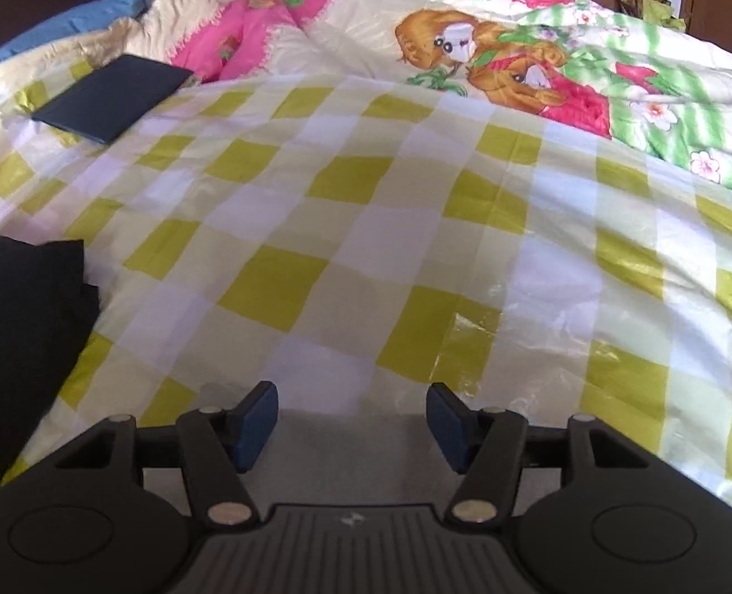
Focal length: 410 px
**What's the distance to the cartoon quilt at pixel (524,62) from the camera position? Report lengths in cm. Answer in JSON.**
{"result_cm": 44.8}

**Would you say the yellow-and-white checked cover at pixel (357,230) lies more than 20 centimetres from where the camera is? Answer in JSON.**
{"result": true}

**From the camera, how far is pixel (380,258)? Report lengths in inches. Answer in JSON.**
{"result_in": 10.3}

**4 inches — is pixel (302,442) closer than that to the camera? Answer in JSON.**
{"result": false}

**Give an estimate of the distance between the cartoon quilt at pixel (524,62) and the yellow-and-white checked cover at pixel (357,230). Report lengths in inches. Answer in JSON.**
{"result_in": 14.7}

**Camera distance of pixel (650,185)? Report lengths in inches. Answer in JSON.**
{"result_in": 12.0}

